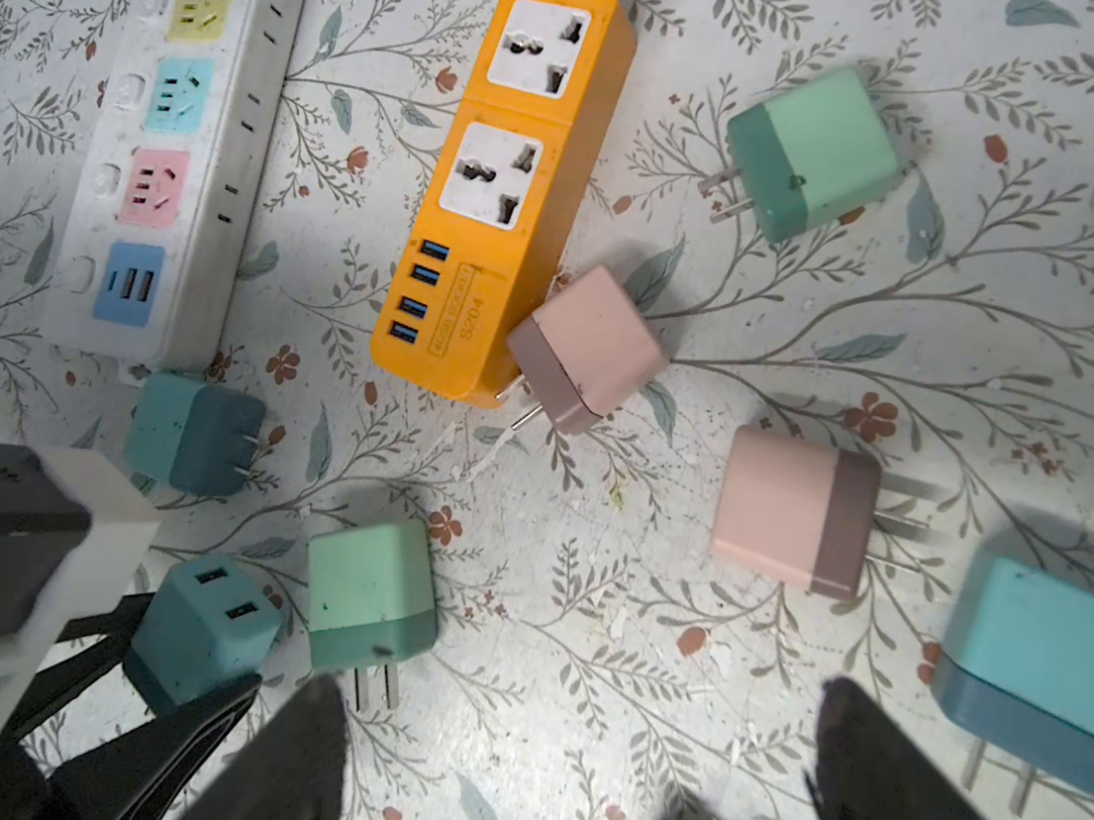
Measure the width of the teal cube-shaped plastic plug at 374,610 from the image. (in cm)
around 4.3 centimeters
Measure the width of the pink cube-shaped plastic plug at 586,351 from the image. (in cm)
around 4.6 centimeters
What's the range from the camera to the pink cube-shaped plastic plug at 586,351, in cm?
around 23.3 centimeters
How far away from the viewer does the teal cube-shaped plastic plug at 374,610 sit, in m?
around 0.239 meters
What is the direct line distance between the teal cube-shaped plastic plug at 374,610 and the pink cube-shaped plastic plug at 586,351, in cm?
around 11.5 centimeters
